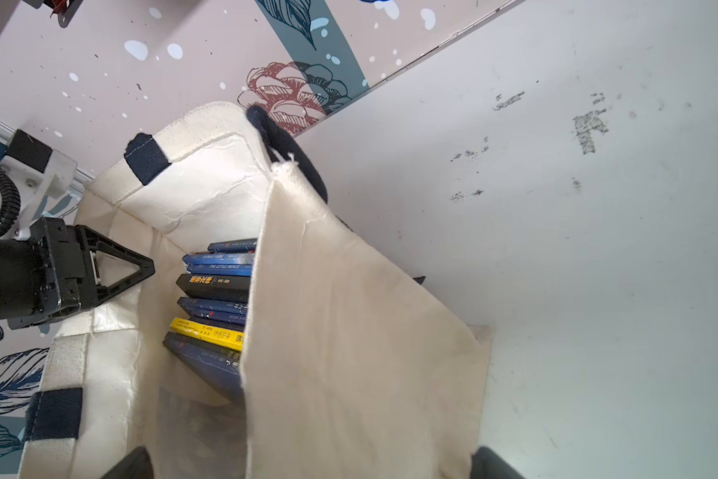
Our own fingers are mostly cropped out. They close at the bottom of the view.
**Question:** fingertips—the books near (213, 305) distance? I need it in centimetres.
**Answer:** 22 centimetres

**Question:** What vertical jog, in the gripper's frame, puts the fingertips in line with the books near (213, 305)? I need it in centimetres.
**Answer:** down 6 centimetres

